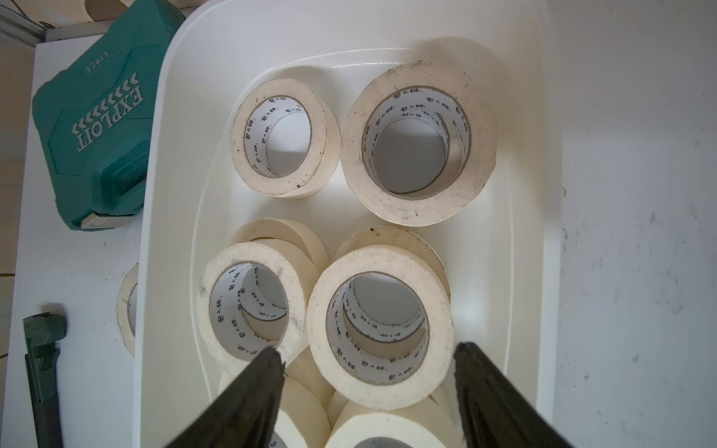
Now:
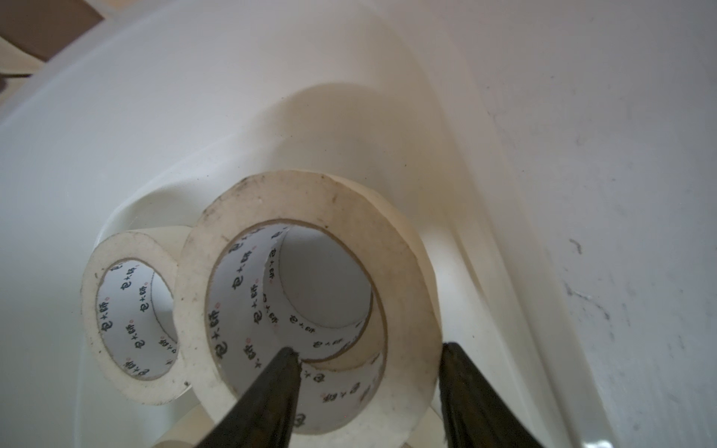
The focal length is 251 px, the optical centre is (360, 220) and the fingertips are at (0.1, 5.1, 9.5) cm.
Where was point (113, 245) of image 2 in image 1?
[279, 84]
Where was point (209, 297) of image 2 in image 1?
[371, 116]
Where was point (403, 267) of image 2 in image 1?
[490, 128]
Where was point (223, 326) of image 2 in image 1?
[367, 138]
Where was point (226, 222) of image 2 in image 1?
[399, 79]
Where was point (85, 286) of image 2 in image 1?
[244, 105]
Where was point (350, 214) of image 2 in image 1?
[471, 95]
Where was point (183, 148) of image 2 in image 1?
[342, 45]
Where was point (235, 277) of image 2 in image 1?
[379, 118]
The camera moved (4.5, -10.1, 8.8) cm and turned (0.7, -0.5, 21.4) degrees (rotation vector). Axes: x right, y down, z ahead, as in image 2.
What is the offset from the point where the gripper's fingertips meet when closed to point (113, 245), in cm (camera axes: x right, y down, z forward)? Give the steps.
In image 1: (279, 84)
Lens distortion: small
Corrected for the turn = (279, 84) rotated by (-0.7, 0.5, -21.4) degrees = (239, 126)
Shift in x = 239 − 113 = 126 px
Pixels from centre = 239 − 360 = -121 px
Depth = (focal length × move right − pixels from centre × move ahead) ÷ shift = (251 × 4.5 − (-121) × 8.8) ÷ 126 = (1129.5 − (-1064.8)) ÷ 126 = 2194.3 ÷ 126 = 17.4 cm
Right of the camera ≈ -17.2 cm
Down from the camera ≈ 1.6 cm
From the fingertips = (right, down, depth) − fingertips = (-17.2, 1.6, 17.4) − (0.1, 5.1, 9.5) = (-17.3, -3.5, 7.9) cm
If I closed now, would that point be between the fingertips? no
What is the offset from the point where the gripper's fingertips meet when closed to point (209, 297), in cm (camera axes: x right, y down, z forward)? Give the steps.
In image 1: (371, 116)
Lens distortion: small, but non-square pixels can throw off triangulation
Depth by eye ≈ 10.7 cm
Right of the camera ≈ -6.5 cm
Down from the camera ≈ 3.1 cm
From the fingertips = (right, down, depth) − fingertips = (-6.5, 3.1, 10.7) − (0.1, 5.1, 9.5) = (-6.6, -2.0, 1.2) cm
If I closed now, would that point be between the fingertips? no
